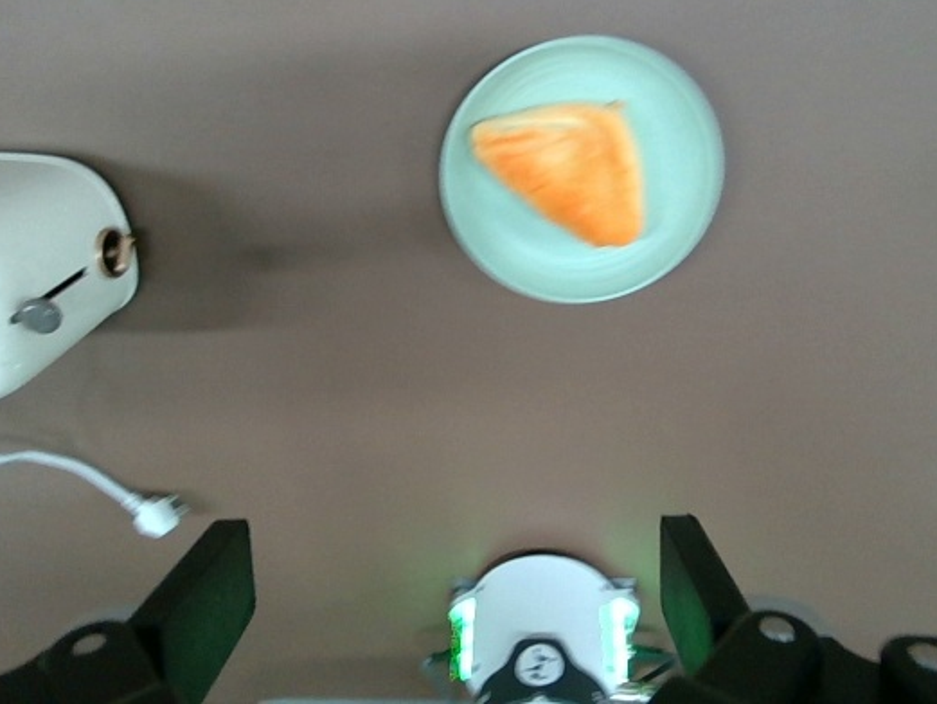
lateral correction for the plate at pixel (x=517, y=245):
Right.
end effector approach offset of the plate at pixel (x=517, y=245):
39.2 centimeters.
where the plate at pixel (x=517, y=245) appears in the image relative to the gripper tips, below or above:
Above.
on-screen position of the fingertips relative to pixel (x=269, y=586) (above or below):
Above.
